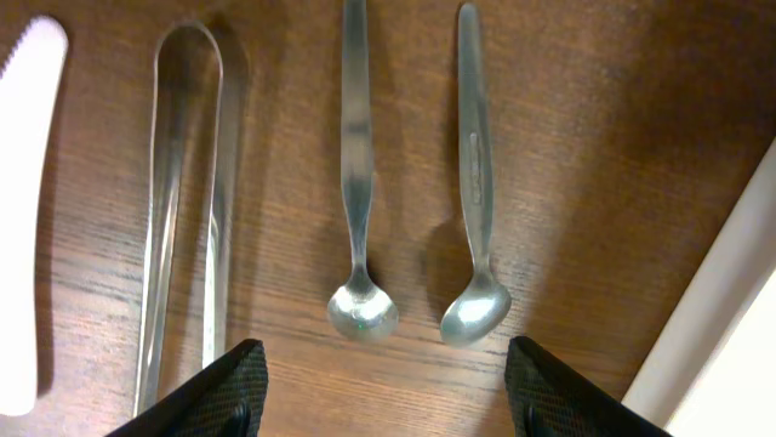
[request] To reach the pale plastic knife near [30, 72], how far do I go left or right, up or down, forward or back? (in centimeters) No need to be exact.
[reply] Estimate: 12 cm left, 6 cm up and 7 cm forward.
